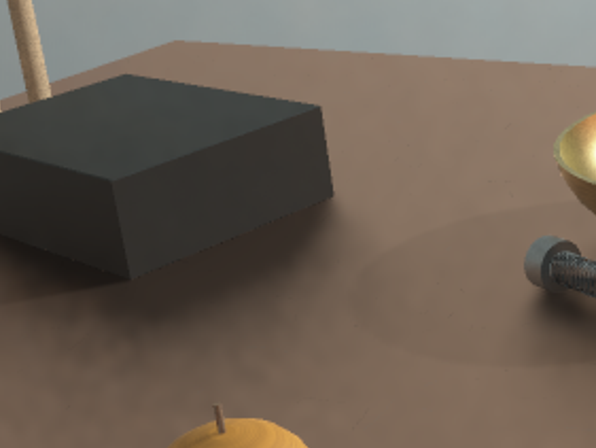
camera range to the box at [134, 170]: 77 cm
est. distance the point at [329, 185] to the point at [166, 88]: 14 cm
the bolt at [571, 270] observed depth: 66 cm
